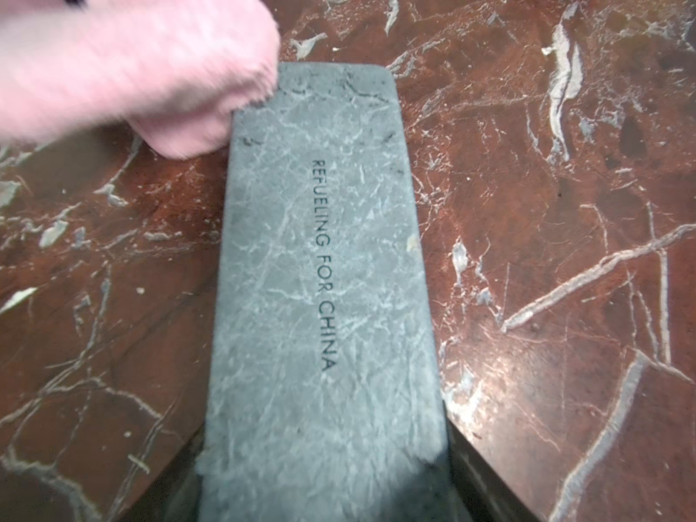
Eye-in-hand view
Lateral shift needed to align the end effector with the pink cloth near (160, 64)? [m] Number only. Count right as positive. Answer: -0.050
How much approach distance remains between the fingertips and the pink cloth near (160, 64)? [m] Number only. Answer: 0.042
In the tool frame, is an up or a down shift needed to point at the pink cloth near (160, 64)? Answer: up
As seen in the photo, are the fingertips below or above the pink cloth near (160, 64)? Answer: below
